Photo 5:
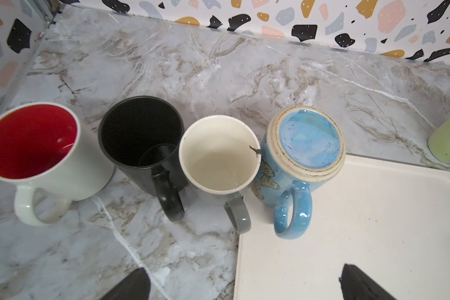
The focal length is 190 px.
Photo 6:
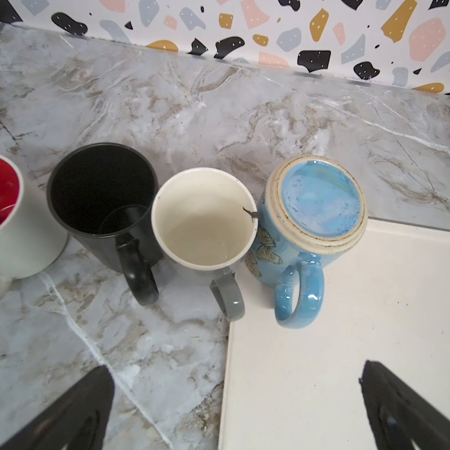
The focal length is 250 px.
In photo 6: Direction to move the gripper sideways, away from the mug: left.
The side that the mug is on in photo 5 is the right.
